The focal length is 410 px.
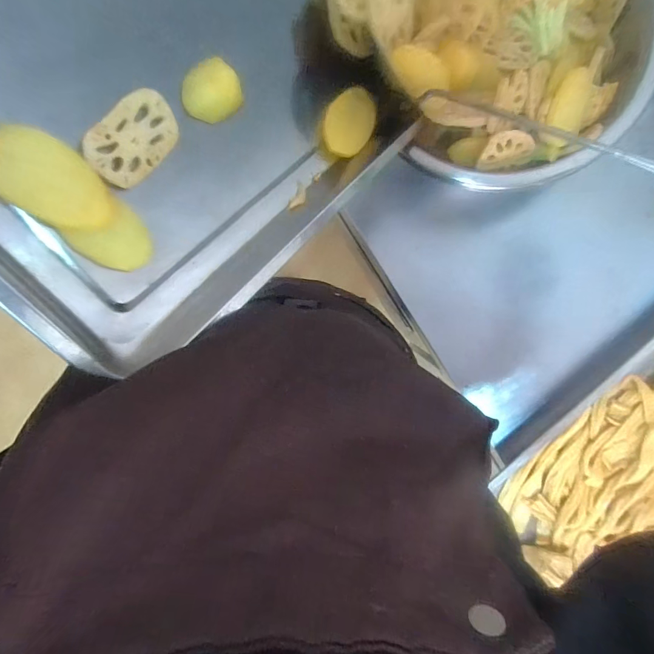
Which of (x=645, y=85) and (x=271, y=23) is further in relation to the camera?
(x=645, y=85)

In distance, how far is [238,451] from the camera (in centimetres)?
21.4

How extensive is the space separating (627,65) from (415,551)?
0.60m

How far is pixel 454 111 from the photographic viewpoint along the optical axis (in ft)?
1.48

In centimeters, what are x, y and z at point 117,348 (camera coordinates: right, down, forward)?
(-16.2, 1.7, 31.6)

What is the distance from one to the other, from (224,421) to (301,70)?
0.36 m

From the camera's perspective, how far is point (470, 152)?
1.596 ft

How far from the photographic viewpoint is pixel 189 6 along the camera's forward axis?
1.087 ft

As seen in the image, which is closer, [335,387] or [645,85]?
[335,387]

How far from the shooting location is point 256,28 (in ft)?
1.21

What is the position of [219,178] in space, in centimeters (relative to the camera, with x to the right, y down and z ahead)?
(-9.5, -13.1, 35.9)

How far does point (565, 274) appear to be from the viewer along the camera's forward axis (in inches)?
24.60

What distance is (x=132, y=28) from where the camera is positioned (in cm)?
30.8

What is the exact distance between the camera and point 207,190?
354 millimetres

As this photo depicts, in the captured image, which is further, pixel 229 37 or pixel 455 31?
pixel 455 31

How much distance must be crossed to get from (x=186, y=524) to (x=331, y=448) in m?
0.09

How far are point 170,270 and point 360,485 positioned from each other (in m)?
0.24

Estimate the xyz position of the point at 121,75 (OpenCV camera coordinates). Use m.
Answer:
(-0.154, -0.189, 0.306)

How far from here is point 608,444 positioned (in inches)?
23.00

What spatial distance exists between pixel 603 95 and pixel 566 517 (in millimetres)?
556

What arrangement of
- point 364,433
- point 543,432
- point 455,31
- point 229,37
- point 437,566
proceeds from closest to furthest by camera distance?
point 437,566 < point 364,433 < point 229,37 < point 455,31 < point 543,432

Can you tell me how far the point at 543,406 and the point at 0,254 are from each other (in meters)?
0.66

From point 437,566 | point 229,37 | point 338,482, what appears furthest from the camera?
point 229,37
